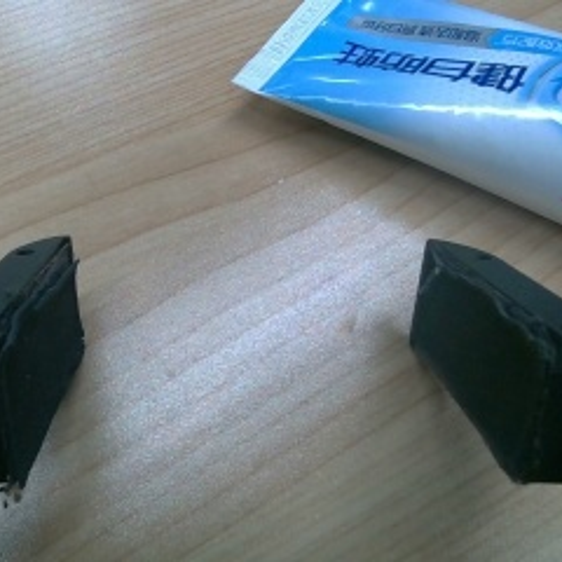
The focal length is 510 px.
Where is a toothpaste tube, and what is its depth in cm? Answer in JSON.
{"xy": [558, 120], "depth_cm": 10.3}
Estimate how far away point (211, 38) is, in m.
0.146
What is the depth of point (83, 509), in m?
0.093
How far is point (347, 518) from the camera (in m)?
0.093
